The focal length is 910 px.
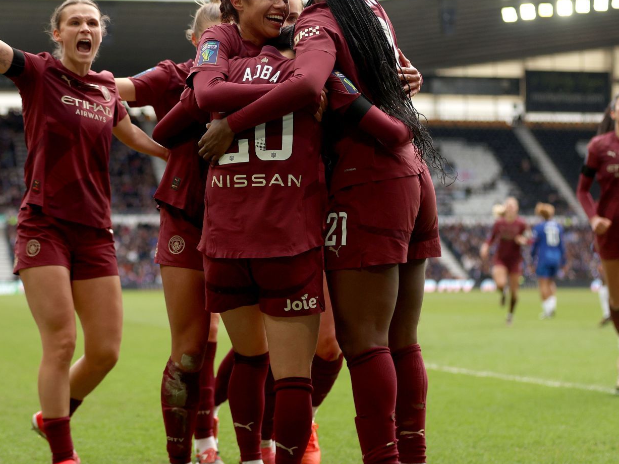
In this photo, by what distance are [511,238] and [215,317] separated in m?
12.7

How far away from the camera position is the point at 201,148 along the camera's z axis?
3.32m

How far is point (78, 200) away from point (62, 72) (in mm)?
628

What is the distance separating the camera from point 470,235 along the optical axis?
3766cm

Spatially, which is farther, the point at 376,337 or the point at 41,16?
the point at 41,16

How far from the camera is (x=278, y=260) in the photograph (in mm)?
3251

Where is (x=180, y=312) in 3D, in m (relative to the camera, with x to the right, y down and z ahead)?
(-0.54, 0.34, 3.83)

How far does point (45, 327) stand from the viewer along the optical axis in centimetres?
411

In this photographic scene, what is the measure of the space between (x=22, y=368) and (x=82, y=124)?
5.29 metres

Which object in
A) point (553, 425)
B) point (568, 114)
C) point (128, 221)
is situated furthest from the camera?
point (568, 114)

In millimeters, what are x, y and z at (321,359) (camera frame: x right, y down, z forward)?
(53, 592, 4242)

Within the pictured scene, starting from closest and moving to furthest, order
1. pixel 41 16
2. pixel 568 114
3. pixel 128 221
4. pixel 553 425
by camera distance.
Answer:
pixel 553 425, pixel 41 16, pixel 128 221, pixel 568 114

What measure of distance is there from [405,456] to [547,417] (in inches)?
92.6

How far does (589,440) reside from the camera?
4903mm

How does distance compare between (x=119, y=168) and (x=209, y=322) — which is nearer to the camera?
(x=209, y=322)

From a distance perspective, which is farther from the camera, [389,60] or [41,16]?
[41,16]

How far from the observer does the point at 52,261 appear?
4066 mm

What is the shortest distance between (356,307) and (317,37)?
3.26 ft

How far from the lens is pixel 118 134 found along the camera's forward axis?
462 cm

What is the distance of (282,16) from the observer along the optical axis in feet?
11.5

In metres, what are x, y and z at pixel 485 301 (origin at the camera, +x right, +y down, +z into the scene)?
(4.52, 1.80, 23.70)

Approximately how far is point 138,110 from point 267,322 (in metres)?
36.5

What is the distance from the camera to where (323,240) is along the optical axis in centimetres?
338
